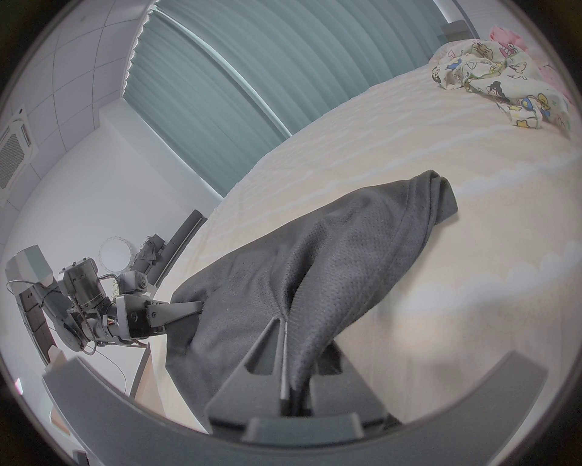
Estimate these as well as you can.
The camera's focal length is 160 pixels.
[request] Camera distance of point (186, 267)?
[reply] about 0.47 m
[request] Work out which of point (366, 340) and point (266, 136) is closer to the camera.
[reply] point (366, 340)
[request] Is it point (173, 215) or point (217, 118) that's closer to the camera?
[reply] point (217, 118)
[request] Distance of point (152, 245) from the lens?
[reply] about 1.56 m
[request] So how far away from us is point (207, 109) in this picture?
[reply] about 1.33 m
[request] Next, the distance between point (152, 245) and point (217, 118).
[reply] about 1.69 m
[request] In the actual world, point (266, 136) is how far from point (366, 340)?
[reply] about 1.79 m
